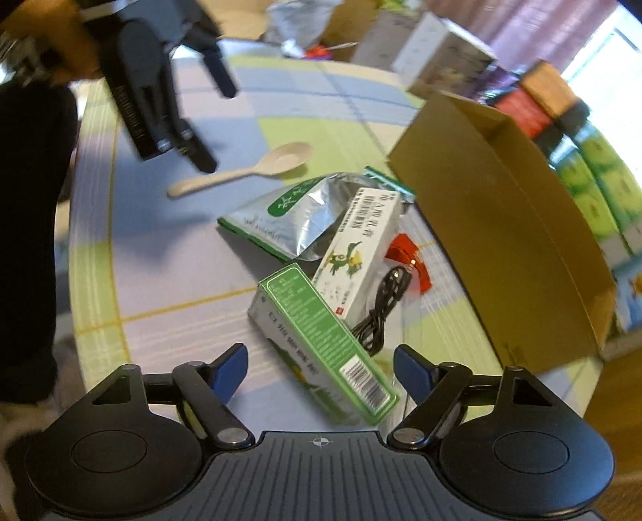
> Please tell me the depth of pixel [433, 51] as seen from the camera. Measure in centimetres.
43.1
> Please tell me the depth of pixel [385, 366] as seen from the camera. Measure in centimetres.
24.8
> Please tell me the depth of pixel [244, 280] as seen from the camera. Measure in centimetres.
23.4
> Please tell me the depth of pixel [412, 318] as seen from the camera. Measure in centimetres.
28.3
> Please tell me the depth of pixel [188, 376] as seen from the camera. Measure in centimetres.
8.3
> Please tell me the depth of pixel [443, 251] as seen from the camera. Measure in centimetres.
34.7
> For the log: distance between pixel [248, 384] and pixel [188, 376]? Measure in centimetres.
12.6
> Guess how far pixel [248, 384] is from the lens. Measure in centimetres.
20.0
